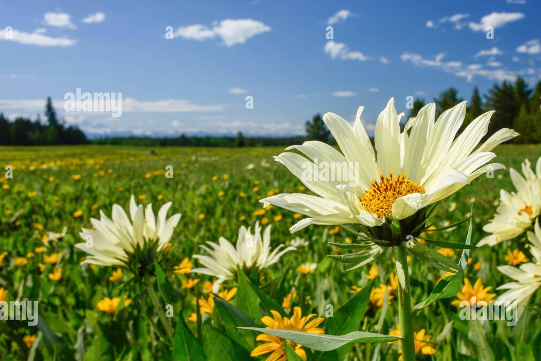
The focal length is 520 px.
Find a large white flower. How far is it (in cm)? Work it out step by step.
Pixel: (388, 167)
Opposite edges: (261, 200), (517, 133)
Size in pixels = sqrt((517 - 261)^2 + (200 - 133)^2) = 265 px
Physical size: about 11.0 cm
Distance from the camera = focal length * physical size / size in pixels = 520 * 11.0 / 265 = 21.6 cm
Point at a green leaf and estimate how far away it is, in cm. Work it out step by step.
Pixel: (326, 338)
Opposite edges: (240, 327), (399, 338)
Size in pixels = sqrt((399 - 240)^2 + (338 - 327)^2) = 159 px
Physical size: about 5.5 cm
Distance from the camera = focal length * physical size / size in pixels = 520 * 5.5 / 159 = 18.0 cm
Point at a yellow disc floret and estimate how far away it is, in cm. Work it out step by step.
Pixel: (387, 193)
Opposite edges: (362, 206), (413, 181)
Size in pixels = sqrt((413 - 362)^2 + (206 - 181)^2) = 57 px
Physical size: about 2.3 cm
Distance from the camera = focal length * physical size / size in pixels = 520 * 2.3 / 57 = 21.0 cm
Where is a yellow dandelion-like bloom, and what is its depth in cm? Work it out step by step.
Pixel: (279, 342)
Opposite edges: (251, 356), (314, 314)
Size in pixels = sqrt((314 - 251)^2 + (356 - 314)^2) = 76 px
Physical size: about 3.5 cm
Distance from the camera = focal length * physical size / size in pixels = 520 * 3.5 / 76 = 23.9 cm
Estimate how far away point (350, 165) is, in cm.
22.2
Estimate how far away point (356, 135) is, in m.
0.220
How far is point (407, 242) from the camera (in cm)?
19.8
